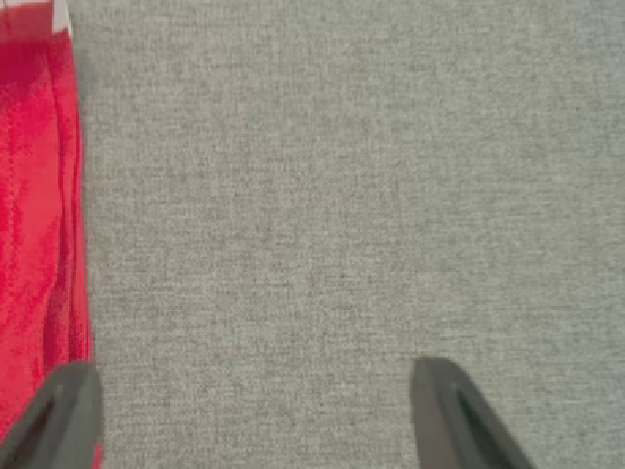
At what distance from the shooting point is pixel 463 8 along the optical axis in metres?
0.256

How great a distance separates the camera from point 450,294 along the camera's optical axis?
0.214 meters

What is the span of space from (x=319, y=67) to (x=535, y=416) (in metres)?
0.115

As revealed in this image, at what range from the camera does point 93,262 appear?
201mm

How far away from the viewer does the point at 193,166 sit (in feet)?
0.712

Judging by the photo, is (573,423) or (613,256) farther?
(613,256)

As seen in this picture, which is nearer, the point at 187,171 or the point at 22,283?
the point at 22,283

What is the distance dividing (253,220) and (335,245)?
0.023 m

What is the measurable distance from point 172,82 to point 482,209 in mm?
95

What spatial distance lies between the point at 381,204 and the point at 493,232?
3.2 cm

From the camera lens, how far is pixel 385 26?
0.248 meters

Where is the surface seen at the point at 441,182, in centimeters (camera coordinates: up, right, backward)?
(1.4, 3.6, -22.7)

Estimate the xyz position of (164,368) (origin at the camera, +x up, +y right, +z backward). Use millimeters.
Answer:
(-34, -37, -193)

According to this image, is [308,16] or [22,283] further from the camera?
[308,16]

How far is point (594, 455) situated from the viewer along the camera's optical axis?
204mm

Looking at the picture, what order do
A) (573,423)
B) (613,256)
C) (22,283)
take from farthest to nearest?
1. (613,256)
2. (573,423)
3. (22,283)

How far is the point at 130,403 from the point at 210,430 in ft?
0.070

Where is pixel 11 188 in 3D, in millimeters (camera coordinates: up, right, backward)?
(12, -76, -194)

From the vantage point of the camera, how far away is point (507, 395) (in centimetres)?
20.6

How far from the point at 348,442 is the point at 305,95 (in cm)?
10.1

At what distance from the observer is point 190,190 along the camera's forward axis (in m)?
0.214

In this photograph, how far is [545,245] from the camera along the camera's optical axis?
0.738 ft

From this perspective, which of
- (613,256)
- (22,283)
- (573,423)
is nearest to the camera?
(22,283)
